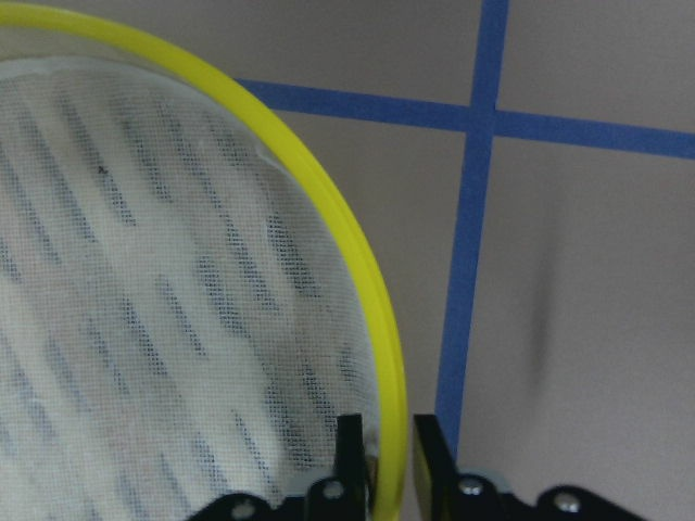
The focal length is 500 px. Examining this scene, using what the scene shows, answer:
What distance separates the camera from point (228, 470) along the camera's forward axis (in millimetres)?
167

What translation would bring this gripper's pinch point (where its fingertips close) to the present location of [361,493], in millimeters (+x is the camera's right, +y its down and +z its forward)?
(-9, -7, -46)

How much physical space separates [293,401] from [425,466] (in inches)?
2.04

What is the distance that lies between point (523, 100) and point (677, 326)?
102 millimetres

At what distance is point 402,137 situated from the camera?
0.19 m

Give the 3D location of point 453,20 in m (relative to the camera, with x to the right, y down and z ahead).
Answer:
(0.037, -0.090, 0.189)

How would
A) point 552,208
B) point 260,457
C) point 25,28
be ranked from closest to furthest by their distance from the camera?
1. point 25,28
2. point 260,457
3. point 552,208

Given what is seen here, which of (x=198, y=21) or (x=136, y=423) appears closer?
(x=136, y=423)

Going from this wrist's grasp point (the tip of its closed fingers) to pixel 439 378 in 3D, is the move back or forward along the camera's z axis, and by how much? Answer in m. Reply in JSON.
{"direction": "forward", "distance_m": 0.028}

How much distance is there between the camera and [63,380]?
16.9cm

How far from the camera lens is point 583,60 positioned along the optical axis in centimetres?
18.8

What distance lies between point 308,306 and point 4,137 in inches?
4.60

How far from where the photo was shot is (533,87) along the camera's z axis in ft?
0.62

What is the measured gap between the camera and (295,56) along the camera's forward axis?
0.625 feet

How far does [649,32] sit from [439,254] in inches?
4.53

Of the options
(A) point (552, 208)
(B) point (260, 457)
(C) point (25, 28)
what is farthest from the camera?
(A) point (552, 208)

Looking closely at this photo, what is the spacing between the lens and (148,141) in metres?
0.17

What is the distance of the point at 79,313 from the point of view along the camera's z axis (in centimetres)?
17.0

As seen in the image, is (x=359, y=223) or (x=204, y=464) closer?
(x=204, y=464)

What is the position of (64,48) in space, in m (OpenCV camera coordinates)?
(-0.088, -0.063, 0.151)

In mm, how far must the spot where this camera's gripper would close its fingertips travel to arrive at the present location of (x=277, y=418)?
37

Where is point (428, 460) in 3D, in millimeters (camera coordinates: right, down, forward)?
(19, 52, 129)

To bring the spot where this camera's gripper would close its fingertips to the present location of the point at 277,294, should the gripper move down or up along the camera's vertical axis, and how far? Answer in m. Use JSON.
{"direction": "up", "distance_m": 0.048}

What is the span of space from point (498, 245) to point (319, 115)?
0.274 ft

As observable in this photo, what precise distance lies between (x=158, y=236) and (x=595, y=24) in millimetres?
177

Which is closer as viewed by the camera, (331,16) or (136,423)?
(136,423)

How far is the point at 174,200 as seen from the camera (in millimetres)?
170
